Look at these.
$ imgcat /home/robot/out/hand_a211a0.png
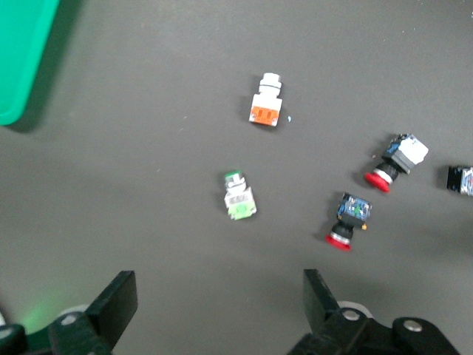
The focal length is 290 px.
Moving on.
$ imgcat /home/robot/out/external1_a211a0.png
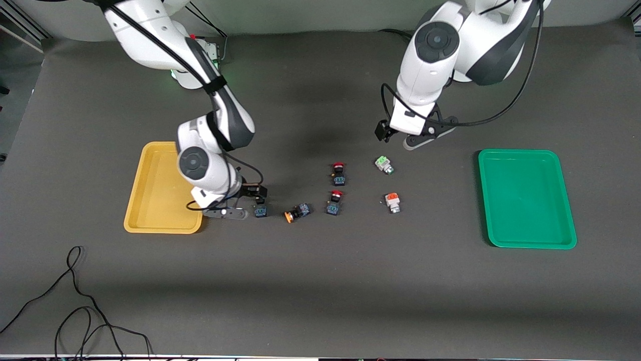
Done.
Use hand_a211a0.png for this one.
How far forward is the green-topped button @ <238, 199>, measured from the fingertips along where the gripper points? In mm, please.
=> 231 mm
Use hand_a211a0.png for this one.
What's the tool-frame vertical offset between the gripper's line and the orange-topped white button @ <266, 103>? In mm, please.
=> 142 mm up
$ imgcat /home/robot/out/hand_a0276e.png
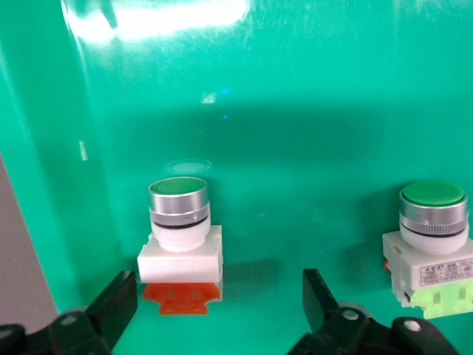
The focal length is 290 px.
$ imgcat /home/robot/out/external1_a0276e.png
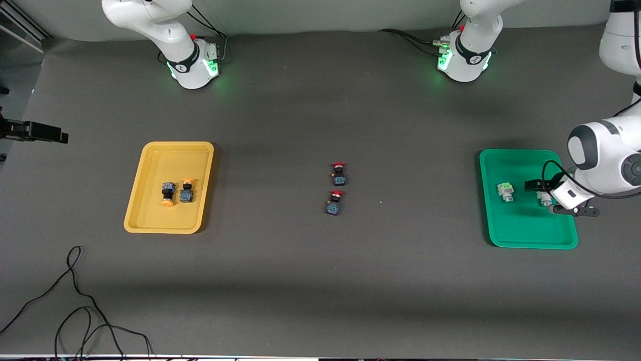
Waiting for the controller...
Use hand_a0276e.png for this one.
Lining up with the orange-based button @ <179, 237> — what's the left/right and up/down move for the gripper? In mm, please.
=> 17 mm left / 39 mm up
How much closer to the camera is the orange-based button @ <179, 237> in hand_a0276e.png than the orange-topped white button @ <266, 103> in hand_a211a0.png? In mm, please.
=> 234 mm
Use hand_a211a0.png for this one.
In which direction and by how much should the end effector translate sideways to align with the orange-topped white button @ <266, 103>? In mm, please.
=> 45 mm right
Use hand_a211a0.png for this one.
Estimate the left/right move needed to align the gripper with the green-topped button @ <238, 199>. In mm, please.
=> 9 mm right
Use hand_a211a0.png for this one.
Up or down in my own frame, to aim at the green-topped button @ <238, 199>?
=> Up
